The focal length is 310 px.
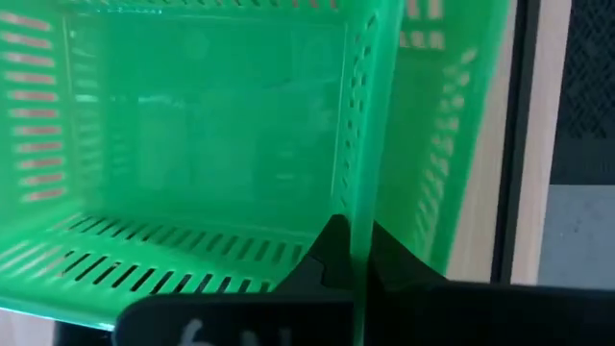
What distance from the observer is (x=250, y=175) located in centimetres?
19.7

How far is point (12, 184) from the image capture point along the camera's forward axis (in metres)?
0.171

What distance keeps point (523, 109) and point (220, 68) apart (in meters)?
0.186

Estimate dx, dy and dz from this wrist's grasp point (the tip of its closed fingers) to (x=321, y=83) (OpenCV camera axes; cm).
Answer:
(-0.5, -7.1, 7.1)

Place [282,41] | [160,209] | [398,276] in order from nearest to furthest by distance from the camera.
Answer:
[398,276]
[282,41]
[160,209]

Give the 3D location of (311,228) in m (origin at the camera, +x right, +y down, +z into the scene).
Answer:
(0.000, 0.034, 0.197)

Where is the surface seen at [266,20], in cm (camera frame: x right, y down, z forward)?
(-2.6, -8.8, 17.8)

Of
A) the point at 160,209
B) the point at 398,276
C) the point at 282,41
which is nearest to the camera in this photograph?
the point at 398,276

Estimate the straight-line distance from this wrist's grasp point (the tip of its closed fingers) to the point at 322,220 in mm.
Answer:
87

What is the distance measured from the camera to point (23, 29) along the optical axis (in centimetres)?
17.3

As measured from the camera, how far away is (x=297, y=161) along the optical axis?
191mm

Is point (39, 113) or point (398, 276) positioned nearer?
point (398, 276)

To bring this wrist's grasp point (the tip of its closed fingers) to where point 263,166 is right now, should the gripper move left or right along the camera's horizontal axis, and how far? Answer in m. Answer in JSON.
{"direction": "left", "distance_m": 0.040}

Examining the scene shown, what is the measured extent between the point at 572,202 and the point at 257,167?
3.884ft

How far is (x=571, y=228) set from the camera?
3.286ft

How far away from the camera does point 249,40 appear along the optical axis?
182 mm

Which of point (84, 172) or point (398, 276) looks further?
point (84, 172)

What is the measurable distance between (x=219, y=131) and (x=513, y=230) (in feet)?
0.654

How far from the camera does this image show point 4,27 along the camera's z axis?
16.5 cm

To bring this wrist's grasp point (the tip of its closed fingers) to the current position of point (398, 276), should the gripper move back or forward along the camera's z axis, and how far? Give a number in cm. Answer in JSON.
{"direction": "back", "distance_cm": 4.5}

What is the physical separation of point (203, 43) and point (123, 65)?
0.182ft

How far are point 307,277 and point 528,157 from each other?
19.6 cm

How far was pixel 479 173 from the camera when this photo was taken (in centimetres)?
19.4

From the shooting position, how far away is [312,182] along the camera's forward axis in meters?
0.192

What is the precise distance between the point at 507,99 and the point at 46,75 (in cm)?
27.8

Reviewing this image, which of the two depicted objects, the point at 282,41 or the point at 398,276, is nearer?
the point at 398,276

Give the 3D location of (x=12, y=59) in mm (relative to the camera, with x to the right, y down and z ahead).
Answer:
(-164, -63, 169)
